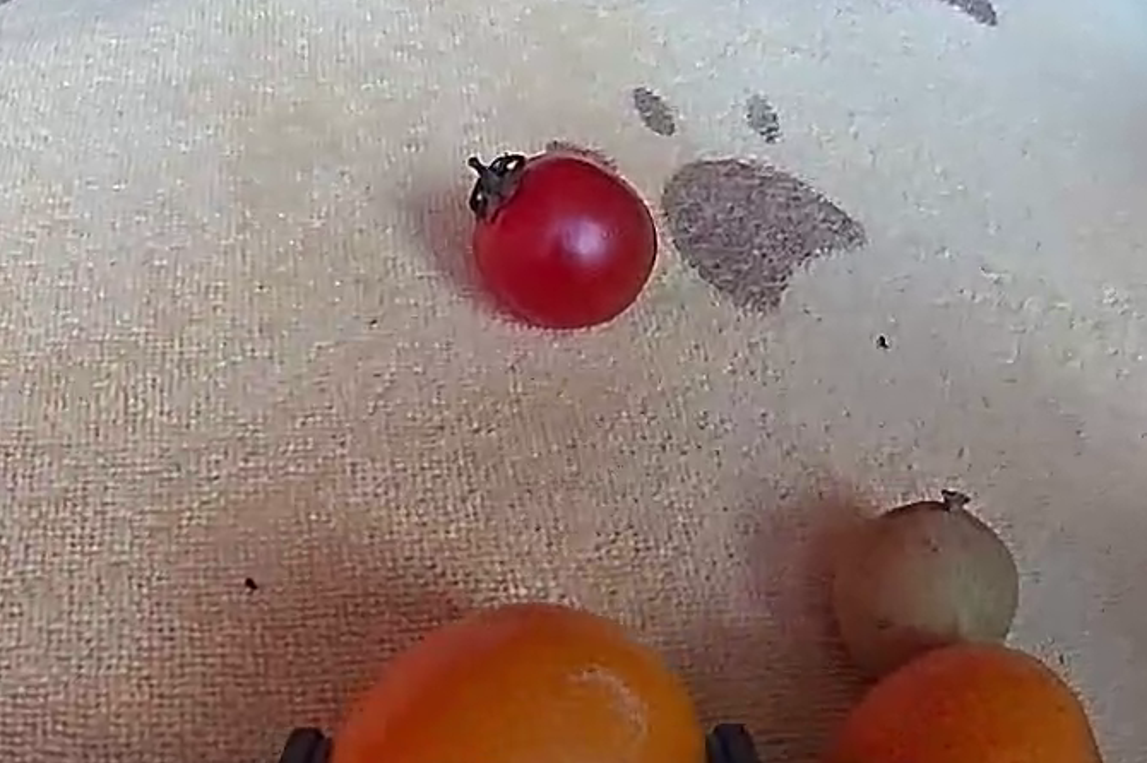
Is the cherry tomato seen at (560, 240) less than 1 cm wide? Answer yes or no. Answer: no
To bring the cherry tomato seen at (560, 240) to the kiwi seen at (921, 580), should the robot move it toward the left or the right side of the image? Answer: right
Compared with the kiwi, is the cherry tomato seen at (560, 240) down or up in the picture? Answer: up
